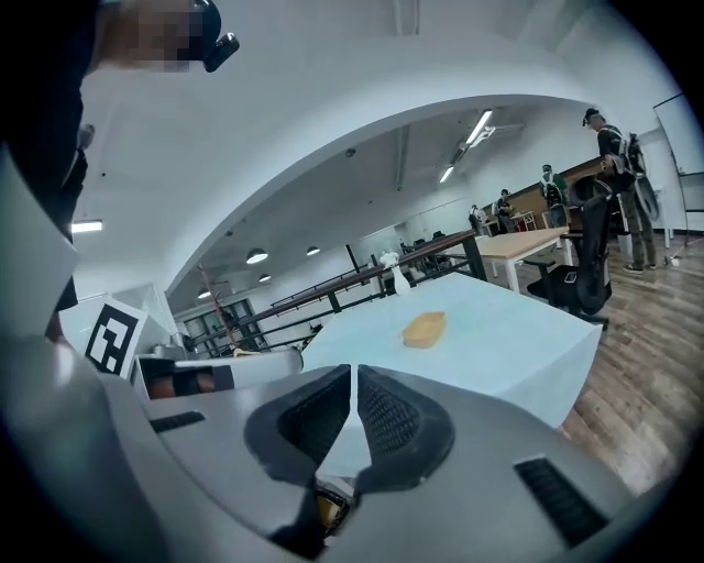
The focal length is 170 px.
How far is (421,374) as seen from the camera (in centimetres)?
37.1

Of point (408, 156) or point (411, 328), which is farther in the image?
point (408, 156)

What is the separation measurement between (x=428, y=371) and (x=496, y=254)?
4.198 feet

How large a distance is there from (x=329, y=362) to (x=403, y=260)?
3.087 feet

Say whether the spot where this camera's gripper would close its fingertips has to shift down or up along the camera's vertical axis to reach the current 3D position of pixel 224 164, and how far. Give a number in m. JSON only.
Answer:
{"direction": "up", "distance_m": 1.461}

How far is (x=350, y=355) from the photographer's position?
0.618m

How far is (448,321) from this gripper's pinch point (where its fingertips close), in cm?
57.2

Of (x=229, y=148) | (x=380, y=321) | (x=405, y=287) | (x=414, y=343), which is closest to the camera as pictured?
(x=414, y=343)

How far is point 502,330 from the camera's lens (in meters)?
0.363

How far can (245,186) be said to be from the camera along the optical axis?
1.400 m

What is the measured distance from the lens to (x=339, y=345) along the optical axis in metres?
0.742

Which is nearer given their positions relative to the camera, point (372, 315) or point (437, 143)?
point (372, 315)

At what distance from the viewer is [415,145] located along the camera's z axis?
11.071 ft

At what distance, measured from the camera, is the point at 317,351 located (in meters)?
0.773

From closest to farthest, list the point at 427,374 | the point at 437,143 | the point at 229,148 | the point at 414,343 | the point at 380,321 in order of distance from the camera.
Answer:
1. the point at 427,374
2. the point at 414,343
3. the point at 380,321
4. the point at 229,148
5. the point at 437,143

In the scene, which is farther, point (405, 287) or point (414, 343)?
point (405, 287)

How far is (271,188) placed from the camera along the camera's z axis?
1.452 meters

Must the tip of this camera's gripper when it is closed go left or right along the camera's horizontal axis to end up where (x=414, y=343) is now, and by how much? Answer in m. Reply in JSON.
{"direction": "right", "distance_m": 0.192}

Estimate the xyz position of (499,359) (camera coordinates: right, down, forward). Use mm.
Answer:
(325, 167, 287)

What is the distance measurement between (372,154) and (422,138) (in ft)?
4.336

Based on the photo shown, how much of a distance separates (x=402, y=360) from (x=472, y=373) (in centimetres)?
20.8

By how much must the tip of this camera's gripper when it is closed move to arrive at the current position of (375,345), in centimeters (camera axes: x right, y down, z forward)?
(8.6, 18.2, 51.1)

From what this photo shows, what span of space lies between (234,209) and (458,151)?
16.157 ft

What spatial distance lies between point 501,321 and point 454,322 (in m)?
0.156

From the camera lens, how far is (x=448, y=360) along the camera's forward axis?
0.375 meters

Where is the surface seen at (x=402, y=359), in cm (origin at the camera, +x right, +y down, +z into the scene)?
(14.1, 22.4, 46.9)

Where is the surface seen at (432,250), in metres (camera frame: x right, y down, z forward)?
(0.608, -0.271, 1.223)
